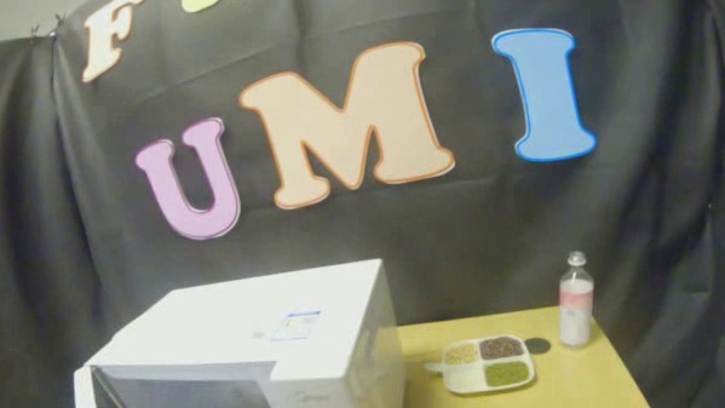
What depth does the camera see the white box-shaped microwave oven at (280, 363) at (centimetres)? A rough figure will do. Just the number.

35

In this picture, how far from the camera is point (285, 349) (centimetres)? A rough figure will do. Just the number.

38

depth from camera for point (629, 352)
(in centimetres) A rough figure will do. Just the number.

73

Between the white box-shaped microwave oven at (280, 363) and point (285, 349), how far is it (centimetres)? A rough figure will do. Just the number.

3

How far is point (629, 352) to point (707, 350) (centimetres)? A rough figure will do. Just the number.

23

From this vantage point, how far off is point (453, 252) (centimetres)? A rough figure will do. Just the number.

76

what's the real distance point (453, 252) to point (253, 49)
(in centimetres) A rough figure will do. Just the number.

65

